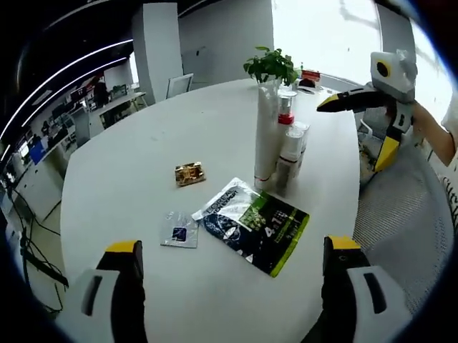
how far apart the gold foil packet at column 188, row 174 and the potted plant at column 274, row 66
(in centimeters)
90
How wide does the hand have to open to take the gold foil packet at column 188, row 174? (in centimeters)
6
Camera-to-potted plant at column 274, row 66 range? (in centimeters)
77
